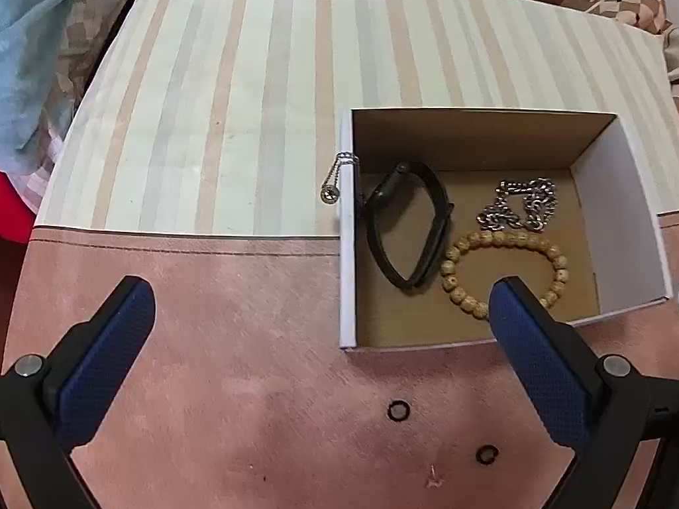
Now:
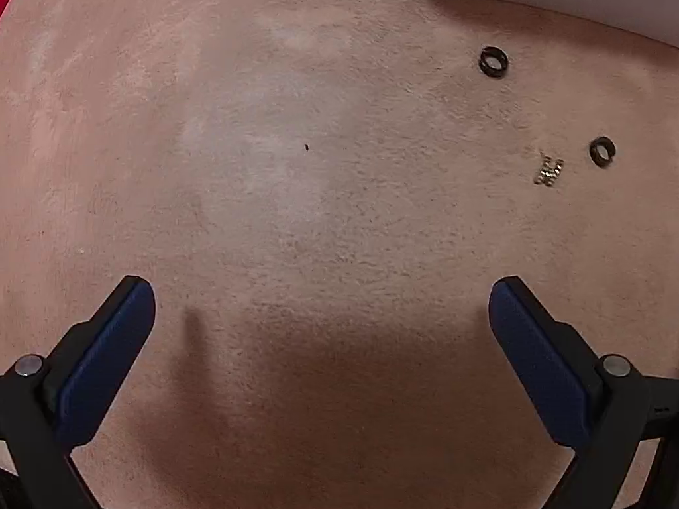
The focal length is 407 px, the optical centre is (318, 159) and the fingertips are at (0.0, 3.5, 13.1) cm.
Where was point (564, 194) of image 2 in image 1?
[449, 490]
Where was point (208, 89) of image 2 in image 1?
[194, 440]
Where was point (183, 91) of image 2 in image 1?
[177, 439]
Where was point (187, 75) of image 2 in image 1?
[178, 428]
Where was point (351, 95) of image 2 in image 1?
[291, 446]
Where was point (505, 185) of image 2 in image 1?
[403, 493]
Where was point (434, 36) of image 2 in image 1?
[353, 396]
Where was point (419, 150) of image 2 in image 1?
[340, 480]
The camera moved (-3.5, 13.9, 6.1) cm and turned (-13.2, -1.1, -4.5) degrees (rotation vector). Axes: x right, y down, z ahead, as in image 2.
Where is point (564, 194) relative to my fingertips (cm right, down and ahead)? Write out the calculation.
In image 1: (449, 490)
Lens distortion: too large to triangulate
Estimated depth: about 14.5 cm
Right of the camera: about 10.1 cm
Down from the camera: about 1.4 cm
From the fingertips = (right, down, depth) - fingertips = (10.1, 1.4, 14.5) - (0.0, 3.5, 13.1) = (10.1, -2.1, 1.4) cm
Between the fingers? no
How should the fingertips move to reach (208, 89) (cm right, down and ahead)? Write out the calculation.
In image 1: (194, 440)
Lens distortion: too large to triangulate
Estimated depth: about 16.1 cm
Right of the camera: about -4.5 cm
Down from the camera: about -2.9 cm
From the fingertips = (right, down, depth) - fingertips = (-4.5, -2.9, 16.1) - (0.0, 3.5, 13.1) = (-4.5, -6.4, 3.0) cm
Between the fingers? no
